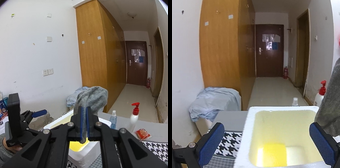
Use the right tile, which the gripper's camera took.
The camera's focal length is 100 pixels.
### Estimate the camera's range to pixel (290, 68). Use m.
The depth is 3.349 m.

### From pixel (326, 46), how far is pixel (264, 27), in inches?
Best guess: 107.6 in.

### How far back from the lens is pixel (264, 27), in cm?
335.8 cm from the camera.

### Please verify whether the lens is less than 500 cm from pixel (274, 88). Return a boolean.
True

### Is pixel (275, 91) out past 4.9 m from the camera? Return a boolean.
False

